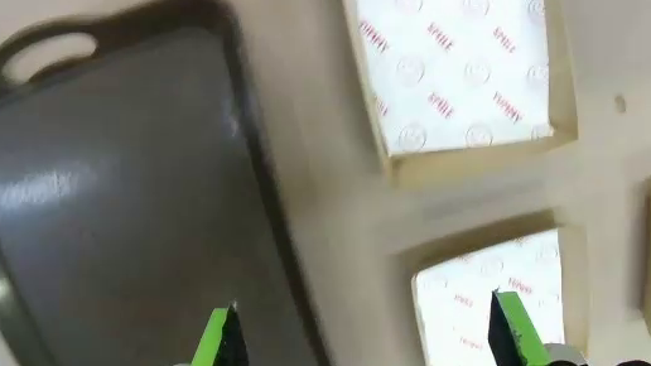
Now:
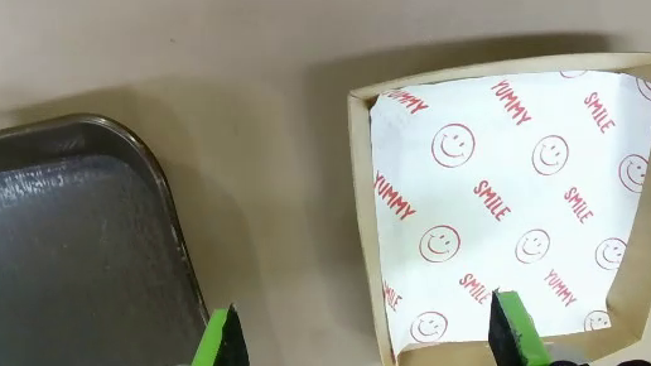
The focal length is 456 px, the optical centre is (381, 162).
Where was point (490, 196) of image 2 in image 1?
[438, 34]
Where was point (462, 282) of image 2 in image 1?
[429, 99]
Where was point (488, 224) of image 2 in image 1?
[441, 54]
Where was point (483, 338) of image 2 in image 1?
[456, 149]
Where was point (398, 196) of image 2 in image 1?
[377, 35]
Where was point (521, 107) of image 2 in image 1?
out of view
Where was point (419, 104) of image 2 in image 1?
out of view
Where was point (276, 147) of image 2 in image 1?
[299, 9]
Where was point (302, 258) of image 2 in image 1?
[318, 83]
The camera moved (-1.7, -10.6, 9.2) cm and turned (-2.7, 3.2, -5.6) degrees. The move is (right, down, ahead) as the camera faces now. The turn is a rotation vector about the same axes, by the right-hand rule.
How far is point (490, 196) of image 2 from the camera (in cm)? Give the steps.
Same point in image 1: (438, 34)
Lens distortion: small
With the camera's turn undone = (438, 34) rotated by (2.7, -3.2, 5.6) degrees = (426, 16)
Shift in y = 16 - 196 = -180 px
Pixels from centre = 16 - 162 = -146 px
Depth = (focal length * move down - pixels from centre * move ahead) / shift = (456 * (-10.6) - (-146) * 9.2) / (-180) = (-4833.6 - (-1343.2)) / (-180) = -3490.4 / (-180) = 19.4 cm
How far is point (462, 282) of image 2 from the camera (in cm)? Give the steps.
Same point in image 1: (429, 99)
Lens distortion: small
With the camera's turn undone = (429, 99) rotated by (2.7, -3.2, 5.6) degrees = (411, 81)
Shift in y = 81 - 282 = -201 px
Pixels from centre = 81 - 162 = -81 px
Depth = (focal length * move down - pixels from centre * move ahead) / shift = (456 * (-10.6) - (-81) * 9.2) / (-201) = (-4833.6 - (-745.2)) / (-201) = -4088.4 / (-201) = 20.3 cm
